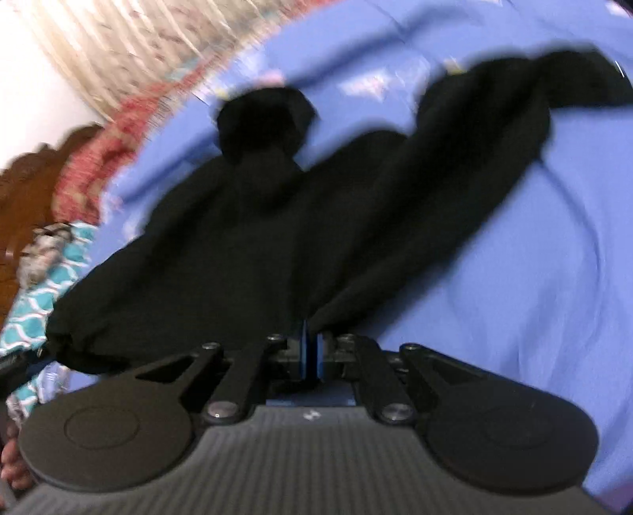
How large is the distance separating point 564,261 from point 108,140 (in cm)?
137.4

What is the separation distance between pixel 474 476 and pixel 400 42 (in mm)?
583

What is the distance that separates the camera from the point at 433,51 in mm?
378

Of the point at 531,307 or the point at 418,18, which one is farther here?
the point at 418,18

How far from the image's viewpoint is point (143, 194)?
0.752 metres

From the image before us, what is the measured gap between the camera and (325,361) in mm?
92

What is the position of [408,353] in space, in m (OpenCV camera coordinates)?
(0.030, 0.032, 0.084)

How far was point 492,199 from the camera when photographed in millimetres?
157

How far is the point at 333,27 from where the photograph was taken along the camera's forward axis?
19.07 inches

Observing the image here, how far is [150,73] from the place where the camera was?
112.9 centimetres

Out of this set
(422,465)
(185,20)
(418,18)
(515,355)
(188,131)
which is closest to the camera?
(422,465)

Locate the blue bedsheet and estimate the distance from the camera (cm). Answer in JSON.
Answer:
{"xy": [534, 258], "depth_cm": 13.6}

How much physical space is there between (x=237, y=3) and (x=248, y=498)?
1.435m

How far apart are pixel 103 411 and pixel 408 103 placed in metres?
0.393

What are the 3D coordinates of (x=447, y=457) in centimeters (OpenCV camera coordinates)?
(2.4, 3.7, 3.9)

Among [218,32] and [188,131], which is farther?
[218,32]

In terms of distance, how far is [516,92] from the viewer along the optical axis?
16.8cm

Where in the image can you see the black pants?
(253, 238)

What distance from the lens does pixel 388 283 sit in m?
0.156
